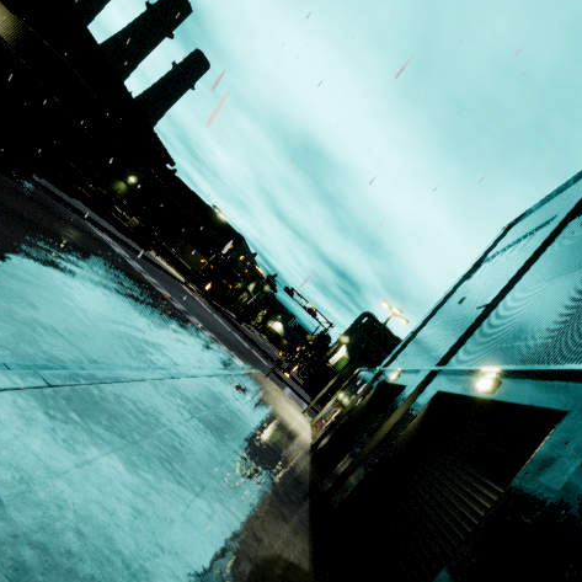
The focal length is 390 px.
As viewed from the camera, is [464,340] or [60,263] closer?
[464,340]

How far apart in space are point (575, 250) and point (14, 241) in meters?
14.3

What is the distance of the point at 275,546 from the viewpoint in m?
6.42

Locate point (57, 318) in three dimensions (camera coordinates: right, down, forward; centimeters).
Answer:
(-499, 64, 900)

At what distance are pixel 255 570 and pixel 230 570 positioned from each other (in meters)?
0.60

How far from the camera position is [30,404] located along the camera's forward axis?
501 centimetres

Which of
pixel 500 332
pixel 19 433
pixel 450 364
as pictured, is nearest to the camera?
pixel 19 433

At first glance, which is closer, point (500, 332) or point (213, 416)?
point (500, 332)

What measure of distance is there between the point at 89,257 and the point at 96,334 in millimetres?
9018

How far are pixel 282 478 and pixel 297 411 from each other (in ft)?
52.4

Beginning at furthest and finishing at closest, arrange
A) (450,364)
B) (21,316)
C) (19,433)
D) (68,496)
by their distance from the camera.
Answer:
(450,364)
(21,316)
(19,433)
(68,496)

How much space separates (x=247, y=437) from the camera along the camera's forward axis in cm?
1111

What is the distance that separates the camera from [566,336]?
5955mm

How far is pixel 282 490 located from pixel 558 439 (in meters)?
6.87

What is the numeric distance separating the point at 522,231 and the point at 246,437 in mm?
13937

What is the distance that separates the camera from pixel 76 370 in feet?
22.0

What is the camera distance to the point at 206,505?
235 inches

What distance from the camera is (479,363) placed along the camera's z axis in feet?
27.4

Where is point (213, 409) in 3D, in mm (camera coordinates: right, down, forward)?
(-2124, 3325, 10952)

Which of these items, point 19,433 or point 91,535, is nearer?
point 91,535

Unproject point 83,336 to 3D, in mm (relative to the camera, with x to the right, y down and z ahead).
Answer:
(-4580, 1065, 9191)

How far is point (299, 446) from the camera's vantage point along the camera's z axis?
16.0 metres

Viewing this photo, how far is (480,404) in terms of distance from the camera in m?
7.25
